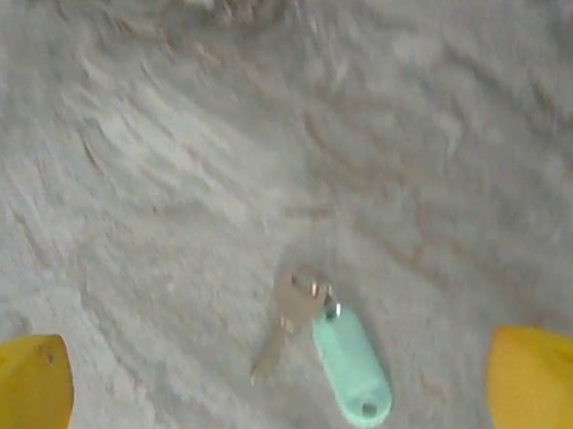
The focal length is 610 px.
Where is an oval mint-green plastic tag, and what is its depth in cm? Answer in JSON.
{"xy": [348, 355], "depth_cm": 25.0}
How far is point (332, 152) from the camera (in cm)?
28.4
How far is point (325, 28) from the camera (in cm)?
30.7
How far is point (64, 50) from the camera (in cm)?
37.6
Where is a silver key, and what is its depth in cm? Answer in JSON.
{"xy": [303, 290], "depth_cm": 26.7}
